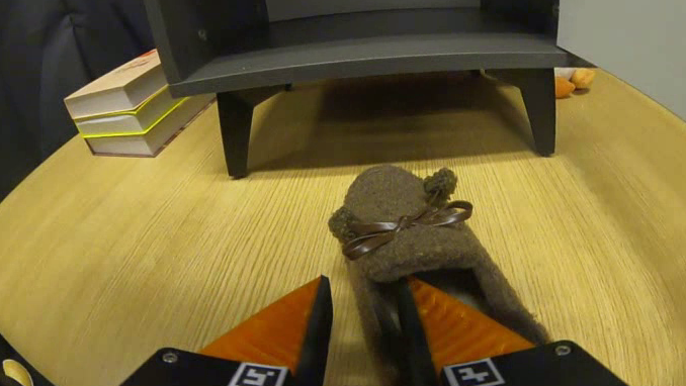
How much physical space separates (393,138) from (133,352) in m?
0.338

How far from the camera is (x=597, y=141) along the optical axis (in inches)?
11.29

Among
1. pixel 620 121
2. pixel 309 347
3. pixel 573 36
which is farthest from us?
pixel 620 121

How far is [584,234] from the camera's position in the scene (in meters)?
0.205

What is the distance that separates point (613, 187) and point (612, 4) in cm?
19.0

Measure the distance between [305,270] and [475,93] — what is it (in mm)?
339

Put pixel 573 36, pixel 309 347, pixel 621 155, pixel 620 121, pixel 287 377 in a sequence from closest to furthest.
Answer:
pixel 287 377 < pixel 309 347 < pixel 573 36 < pixel 621 155 < pixel 620 121

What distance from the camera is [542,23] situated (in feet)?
0.790

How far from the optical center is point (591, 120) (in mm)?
319

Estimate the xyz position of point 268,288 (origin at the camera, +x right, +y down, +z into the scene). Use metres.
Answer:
(-0.052, 0.079, 0.222)

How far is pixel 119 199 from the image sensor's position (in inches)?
12.89

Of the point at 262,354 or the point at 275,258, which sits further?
the point at 275,258

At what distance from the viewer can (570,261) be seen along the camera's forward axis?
0.192m

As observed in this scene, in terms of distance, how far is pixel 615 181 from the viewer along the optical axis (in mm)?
237

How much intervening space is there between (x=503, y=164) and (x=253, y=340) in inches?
10.77

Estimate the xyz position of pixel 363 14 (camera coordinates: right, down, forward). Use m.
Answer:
(0.026, -0.272, 0.382)

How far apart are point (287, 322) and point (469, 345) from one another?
0.214 feet

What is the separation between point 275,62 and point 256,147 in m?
0.149

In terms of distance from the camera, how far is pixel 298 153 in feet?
1.140

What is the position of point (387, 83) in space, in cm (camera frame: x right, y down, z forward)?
(6.4, -18.2, 45.4)

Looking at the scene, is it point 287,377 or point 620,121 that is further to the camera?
point 620,121

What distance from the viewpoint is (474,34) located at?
0.820ft

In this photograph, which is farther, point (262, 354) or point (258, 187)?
point (258, 187)
